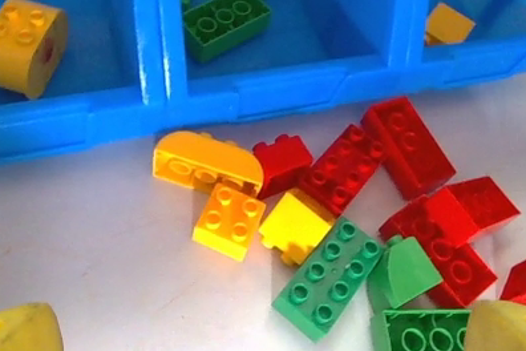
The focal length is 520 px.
**Question:** If something were placed exactly halfway between the yellow lego located at (x=21, y=45) and the green brick located at (x=326, y=282), would it appear to the left of the yellow lego located at (x=21, y=45)?
**Answer:** No.

**Question:** To push the yellow lego located at (x=21, y=45) toward the yellow brick located at (x=231, y=216), should I put my hand on the left or right side of the yellow lego located at (x=21, y=45), as seen from the camera?
**Answer:** Left.

**Question:** Cutting away the image from the bottom up, is the green brick located at (x=326, y=282) gone before the yellow brick located at (x=231, y=216)?
**Answer:** Yes.

**Question:** If the green brick located at (x=326, y=282)'s image x-coordinate (increasing rightward) were mistakenly reported using the yellow brick located at (x=231, y=216)'s, would the value be too large or too small?
**Answer:** Too small.

